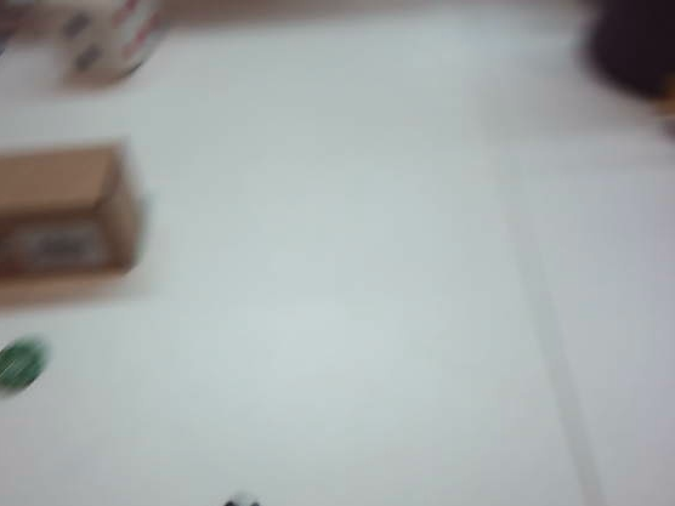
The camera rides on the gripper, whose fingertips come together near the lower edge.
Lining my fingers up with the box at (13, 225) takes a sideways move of 19 cm to the left.
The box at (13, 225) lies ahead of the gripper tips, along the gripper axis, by 29 cm.
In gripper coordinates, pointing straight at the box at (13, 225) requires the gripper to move down.
